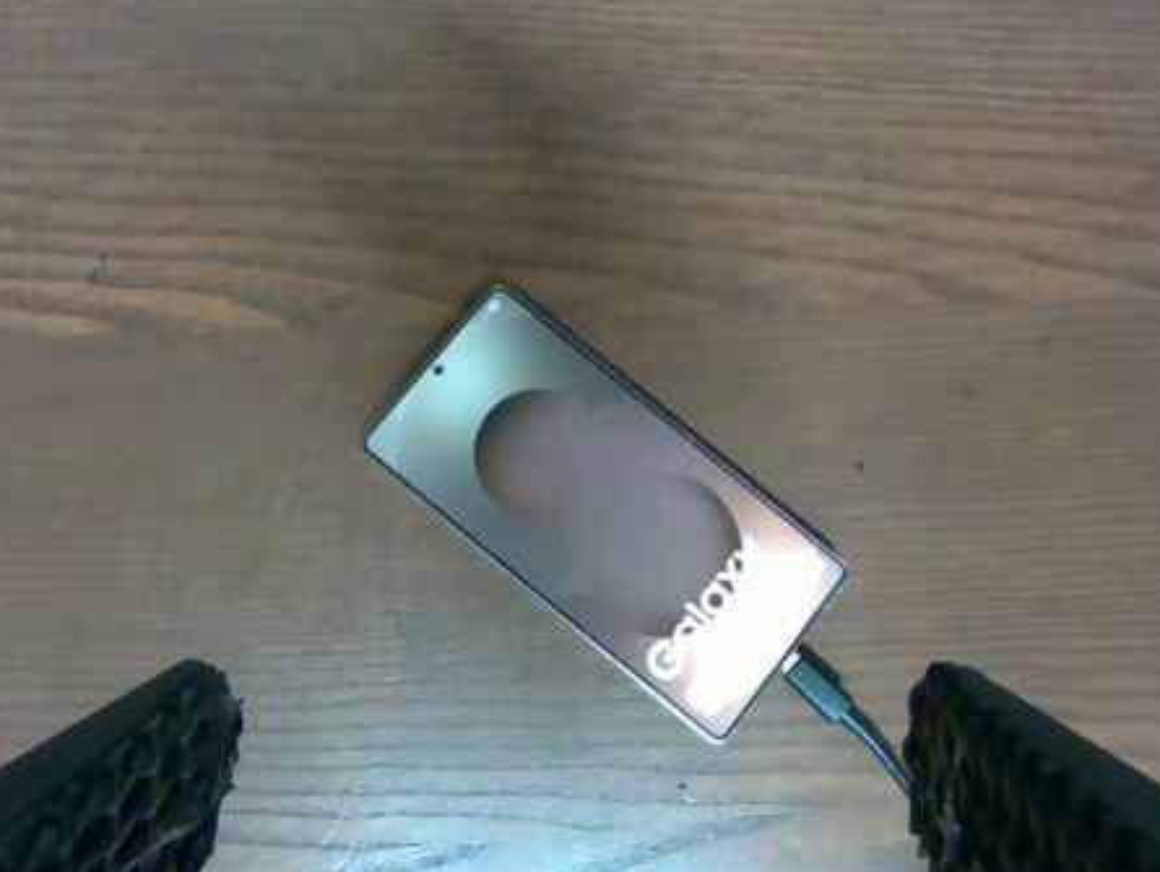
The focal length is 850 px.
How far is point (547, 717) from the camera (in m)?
0.288
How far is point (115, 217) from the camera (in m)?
0.305
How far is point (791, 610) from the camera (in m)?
0.291
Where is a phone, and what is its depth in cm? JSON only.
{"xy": [552, 462], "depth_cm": 29.4}
